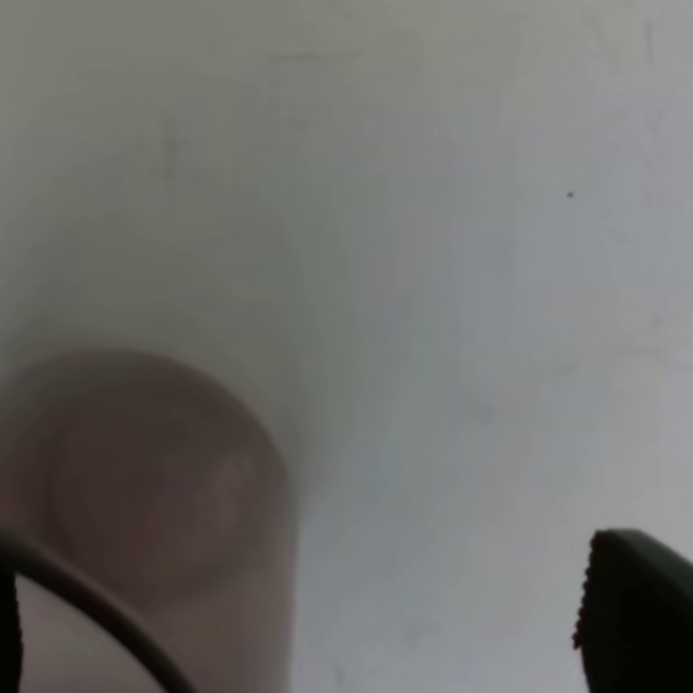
> So how far away from us is the cup at [163, 498] in this picture (inches)?
6.5 inches
> Quick one: lateral offset from the jaws to the cup at [163, 498] (inches)?
Left 0.9 inches
